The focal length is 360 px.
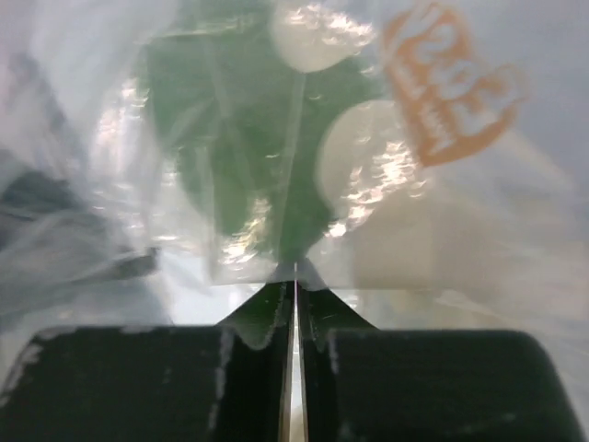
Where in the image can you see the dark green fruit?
[244, 157]

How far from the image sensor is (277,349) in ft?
0.190

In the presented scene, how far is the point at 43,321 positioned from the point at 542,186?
372 millimetres

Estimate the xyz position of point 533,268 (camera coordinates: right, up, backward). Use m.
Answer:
(0.085, -0.017, -0.129)

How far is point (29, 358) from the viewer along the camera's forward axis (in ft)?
0.109

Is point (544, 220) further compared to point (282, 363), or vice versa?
point (544, 220)

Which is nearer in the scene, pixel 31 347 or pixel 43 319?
pixel 31 347

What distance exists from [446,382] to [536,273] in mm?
122

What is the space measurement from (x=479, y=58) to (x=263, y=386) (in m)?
0.137

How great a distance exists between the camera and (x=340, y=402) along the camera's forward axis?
3.2cm

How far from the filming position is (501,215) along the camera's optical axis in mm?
134

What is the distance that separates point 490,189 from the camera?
136mm

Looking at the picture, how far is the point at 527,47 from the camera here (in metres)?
0.123

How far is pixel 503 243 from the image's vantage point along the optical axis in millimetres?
135

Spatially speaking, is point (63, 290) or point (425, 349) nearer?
point (425, 349)

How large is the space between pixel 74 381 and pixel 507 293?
14.4 cm

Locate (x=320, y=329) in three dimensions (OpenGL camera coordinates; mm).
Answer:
(5, -23, -76)

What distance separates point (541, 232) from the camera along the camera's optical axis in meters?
0.126
